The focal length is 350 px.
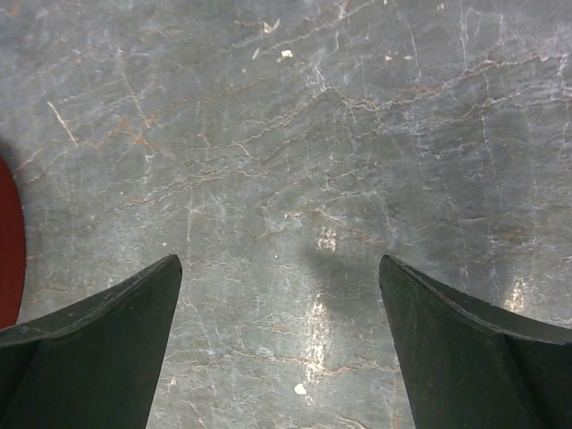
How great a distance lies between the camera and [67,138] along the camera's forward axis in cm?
31.6

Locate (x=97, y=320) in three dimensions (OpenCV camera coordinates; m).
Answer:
(-0.044, 0.025, 0.083)

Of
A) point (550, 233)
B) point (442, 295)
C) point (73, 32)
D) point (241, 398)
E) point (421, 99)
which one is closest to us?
point (442, 295)

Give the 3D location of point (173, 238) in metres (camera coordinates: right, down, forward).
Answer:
(-0.080, 0.017, 0.252)

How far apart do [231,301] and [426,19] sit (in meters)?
0.199

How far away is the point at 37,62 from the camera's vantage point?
34.6cm

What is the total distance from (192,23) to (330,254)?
198 millimetres

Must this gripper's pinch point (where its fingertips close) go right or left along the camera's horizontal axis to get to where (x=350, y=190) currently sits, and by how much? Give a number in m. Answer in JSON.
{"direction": "right", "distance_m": 0.039}

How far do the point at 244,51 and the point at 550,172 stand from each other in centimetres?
18.9

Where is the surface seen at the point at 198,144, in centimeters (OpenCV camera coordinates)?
(-6.0, -5.0, 24.7)

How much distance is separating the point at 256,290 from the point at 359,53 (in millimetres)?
154

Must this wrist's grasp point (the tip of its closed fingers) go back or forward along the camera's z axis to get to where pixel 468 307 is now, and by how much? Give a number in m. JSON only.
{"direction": "back", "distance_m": 0.060}

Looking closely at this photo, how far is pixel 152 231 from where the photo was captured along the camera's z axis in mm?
261

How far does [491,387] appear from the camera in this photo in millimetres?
71

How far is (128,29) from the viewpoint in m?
0.288

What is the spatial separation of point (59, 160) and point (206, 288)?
202 mm

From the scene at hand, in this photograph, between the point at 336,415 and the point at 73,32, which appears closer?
the point at 336,415

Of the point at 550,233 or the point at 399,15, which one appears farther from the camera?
the point at 399,15

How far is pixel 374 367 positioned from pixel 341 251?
0.064m

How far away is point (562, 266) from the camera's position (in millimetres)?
151

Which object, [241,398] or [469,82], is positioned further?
[241,398]

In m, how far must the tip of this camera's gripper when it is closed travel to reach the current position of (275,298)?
0.070

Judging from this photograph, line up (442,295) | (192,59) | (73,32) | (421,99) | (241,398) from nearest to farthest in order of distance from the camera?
(442,295) → (421,99) → (241,398) → (192,59) → (73,32)

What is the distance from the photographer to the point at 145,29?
0.279 metres

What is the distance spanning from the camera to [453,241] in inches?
6.73

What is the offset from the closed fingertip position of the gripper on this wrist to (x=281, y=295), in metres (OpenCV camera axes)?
(0.000, 0.028, 0.062)

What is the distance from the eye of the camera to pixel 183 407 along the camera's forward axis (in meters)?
0.238
